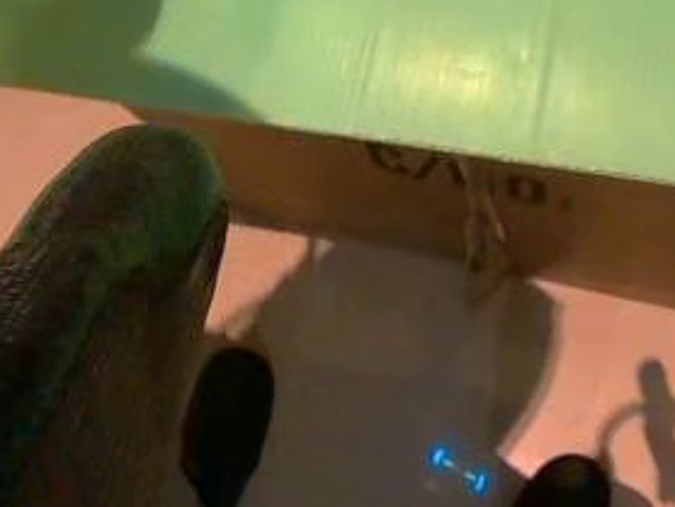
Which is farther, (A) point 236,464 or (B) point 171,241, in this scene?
(A) point 236,464

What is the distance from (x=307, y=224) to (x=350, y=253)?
0.044 metres

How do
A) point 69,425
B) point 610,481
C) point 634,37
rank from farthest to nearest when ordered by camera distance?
point 610,481, point 634,37, point 69,425

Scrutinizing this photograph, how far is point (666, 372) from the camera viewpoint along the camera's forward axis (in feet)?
2.398

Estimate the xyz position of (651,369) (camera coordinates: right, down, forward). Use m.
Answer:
(0.238, 0.089, 0.734)

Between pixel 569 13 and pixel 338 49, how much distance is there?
7.6 centimetres

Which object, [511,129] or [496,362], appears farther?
[496,362]

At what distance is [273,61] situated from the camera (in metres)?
0.322

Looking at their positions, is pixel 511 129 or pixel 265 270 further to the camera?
pixel 265 270

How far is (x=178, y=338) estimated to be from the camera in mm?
90

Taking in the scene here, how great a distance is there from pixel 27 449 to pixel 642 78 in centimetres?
26.1

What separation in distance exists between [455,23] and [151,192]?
0.239 m

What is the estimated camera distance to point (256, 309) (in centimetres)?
82.3

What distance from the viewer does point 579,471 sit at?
71.7cm

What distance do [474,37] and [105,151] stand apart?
0.756 feet

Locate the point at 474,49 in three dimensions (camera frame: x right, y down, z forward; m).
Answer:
(0.044, -0.065, 0.307)

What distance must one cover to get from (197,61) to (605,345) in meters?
0.505

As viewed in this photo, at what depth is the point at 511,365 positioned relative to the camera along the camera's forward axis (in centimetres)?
76.0

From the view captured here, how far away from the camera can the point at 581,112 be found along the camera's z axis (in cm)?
29.4

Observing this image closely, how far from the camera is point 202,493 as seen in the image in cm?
78.1

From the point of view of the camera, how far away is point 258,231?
33.07 inches

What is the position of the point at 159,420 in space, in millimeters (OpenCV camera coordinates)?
(-15, 14, 86)

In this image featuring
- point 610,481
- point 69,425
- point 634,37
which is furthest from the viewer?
point 610,481
